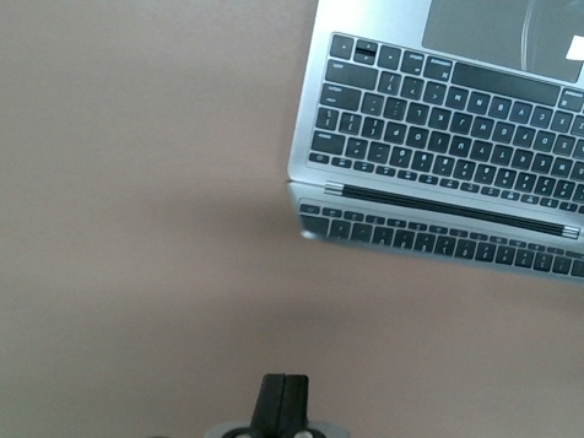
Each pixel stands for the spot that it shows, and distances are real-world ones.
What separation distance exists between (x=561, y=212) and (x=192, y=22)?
346mm

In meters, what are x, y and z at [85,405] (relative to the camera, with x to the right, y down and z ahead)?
(-0.192, 0.174, 0.447)

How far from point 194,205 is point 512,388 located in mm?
356

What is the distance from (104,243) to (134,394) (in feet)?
0.49

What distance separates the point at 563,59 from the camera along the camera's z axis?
1.214 ft

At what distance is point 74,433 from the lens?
0.46 metres

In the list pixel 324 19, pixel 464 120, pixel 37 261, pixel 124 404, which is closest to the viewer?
pixel 324 19

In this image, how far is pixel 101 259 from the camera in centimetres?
40.8

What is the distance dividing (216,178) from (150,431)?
0.26 metres

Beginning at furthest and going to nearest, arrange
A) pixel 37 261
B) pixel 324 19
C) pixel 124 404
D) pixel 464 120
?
1. pixel 124 404
2. pixel 37 261
3. pixel 464 120
4. pixel 324 19

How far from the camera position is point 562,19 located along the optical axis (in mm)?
362

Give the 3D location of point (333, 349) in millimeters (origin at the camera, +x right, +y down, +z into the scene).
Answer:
(39, 121, 440)

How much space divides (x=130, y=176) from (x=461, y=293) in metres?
0.31

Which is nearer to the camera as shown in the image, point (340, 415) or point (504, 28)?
point (504, 28)

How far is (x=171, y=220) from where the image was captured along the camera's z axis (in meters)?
0.40

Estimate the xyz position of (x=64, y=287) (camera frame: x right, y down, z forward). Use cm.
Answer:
(-19.5, 5.9, 41.4)

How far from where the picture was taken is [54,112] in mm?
374

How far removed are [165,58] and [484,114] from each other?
0.839 feet

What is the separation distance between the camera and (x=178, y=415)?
0.45m

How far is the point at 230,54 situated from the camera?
1.203 ft

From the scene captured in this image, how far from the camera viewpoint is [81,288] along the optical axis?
0.41 meters

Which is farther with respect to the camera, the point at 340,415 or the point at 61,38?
the point at 340,415
